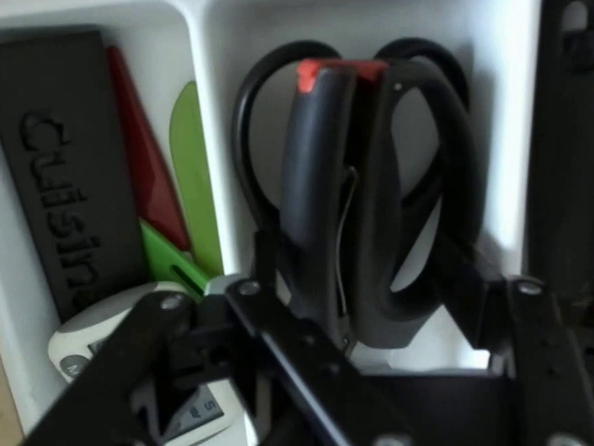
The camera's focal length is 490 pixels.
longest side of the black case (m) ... 0.104
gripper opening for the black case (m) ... 0.044
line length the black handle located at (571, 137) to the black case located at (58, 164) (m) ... 0.182
